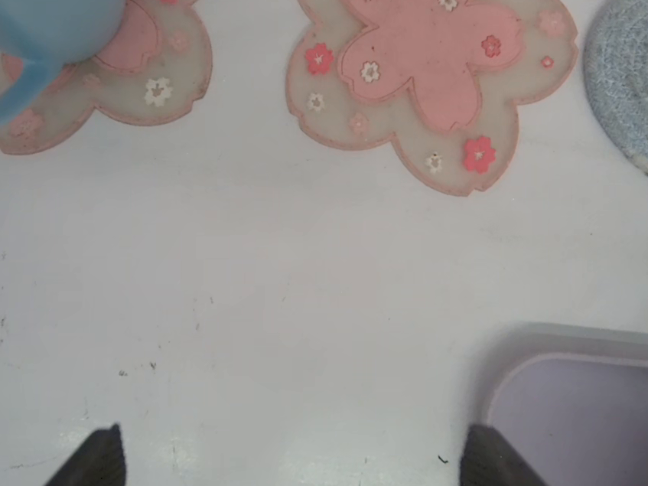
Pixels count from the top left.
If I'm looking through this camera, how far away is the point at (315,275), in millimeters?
246 mm
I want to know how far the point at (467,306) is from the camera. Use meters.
0.254 m
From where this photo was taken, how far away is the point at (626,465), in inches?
10.1 in
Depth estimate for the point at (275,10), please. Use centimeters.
24.9 cm
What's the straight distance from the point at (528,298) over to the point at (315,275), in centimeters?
10.3 cm
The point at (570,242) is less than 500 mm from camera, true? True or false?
true
